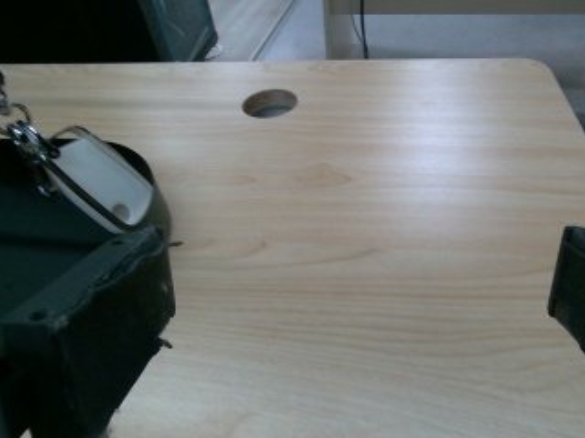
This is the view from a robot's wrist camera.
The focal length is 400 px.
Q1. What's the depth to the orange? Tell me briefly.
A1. I can't spot any orange.

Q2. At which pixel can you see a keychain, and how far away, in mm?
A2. (79, 177), 231 mm

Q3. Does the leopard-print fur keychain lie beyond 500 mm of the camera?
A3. This image doesn't seem to have a leopard-print fur keychain in it.

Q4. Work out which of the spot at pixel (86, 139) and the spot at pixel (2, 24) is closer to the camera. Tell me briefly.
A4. The spot at pixel (86, 139) is the nearer one.

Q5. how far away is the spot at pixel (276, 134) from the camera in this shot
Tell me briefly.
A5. I'd estimate 322 mm.

